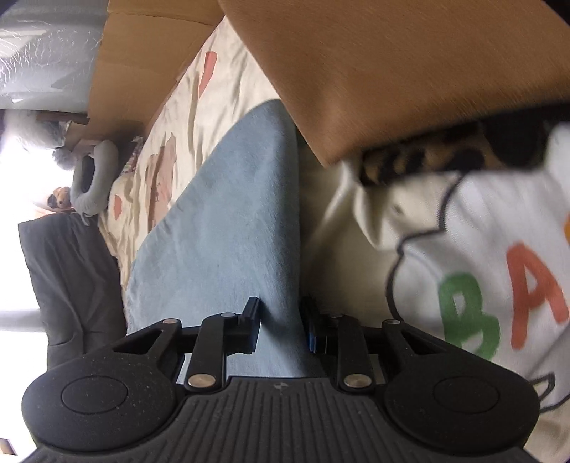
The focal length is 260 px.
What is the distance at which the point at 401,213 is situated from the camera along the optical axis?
12.5 cm

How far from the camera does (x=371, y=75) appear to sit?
0.086m

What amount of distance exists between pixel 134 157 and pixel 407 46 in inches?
34.33

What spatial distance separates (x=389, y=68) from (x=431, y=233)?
0.078 m

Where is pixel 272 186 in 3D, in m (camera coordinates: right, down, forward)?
(-0.005, -0.030, 0.146)

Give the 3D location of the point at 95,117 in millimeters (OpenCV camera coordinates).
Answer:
(-608, -401, 627)

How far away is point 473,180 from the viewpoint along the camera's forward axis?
0.095 m

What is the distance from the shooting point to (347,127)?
0.106 metres

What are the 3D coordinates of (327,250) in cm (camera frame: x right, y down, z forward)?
(2.8, 0.6, 15.7)

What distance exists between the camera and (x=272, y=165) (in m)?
0.150

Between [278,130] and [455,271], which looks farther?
[278,130]

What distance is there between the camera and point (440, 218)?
110 mm

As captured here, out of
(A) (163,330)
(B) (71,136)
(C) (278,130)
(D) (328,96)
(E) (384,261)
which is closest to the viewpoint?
(A) (163,330)

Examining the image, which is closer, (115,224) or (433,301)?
(433,301)

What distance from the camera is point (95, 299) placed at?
0.813 meters

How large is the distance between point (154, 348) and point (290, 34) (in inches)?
5.53

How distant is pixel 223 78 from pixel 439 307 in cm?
33.9

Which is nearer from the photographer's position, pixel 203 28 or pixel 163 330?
pixel 163 330

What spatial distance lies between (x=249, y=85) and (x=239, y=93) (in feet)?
0.061

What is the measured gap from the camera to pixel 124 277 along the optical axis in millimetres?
722

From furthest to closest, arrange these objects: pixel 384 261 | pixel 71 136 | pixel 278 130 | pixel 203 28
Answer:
pixel 71 136 → pixel 203 28 → pixel 278 130 → pixel 384 261

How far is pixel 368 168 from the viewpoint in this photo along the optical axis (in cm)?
12.7

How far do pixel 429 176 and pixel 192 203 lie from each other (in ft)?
0.737
